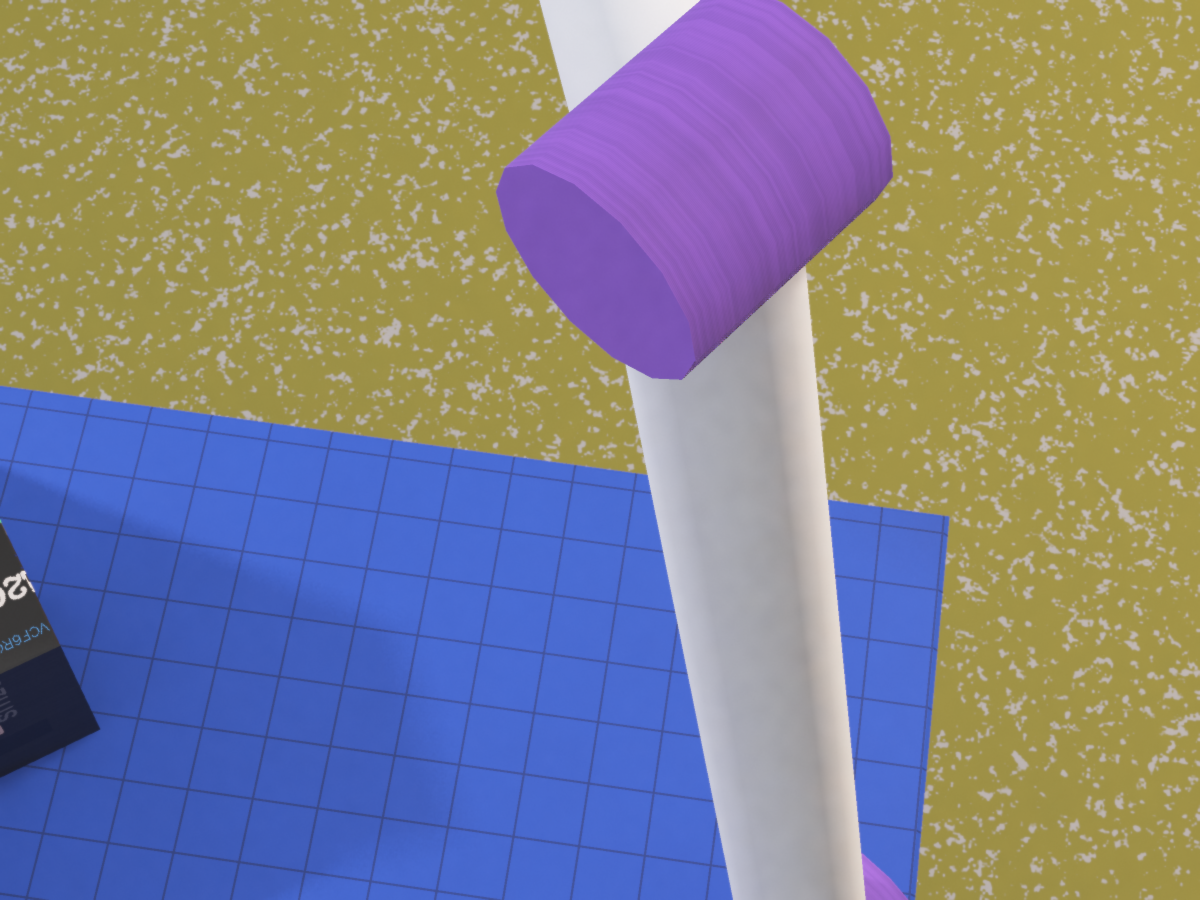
Q1. Quick one: depth of the spot at pixel x=9, y=114?
A1. 1.963 metres

Q2. Quick one: depth of the spot at pixel x=804, y=235?
A2. 0.500 metres

Q3. Quick one: depth of the spot at pixel x=949, y=460?
A3. 1.841 metres

Q4. Quick one: depth of the spot at pixel x=803, y=689?
A4. 0.652 metres

Q5. Quick one: depth of the spot at pixel x=855, y=527?
A5. 1.062 metres

Q6. Quick one: depth of the spot at pixel x=817, y=418?
A6. 0.572 metres

Q7. Estimate the true distance between the spot at pixel x=855, y=527 and the spot at pixel x=949, y=460.
A7. 0.794 metres

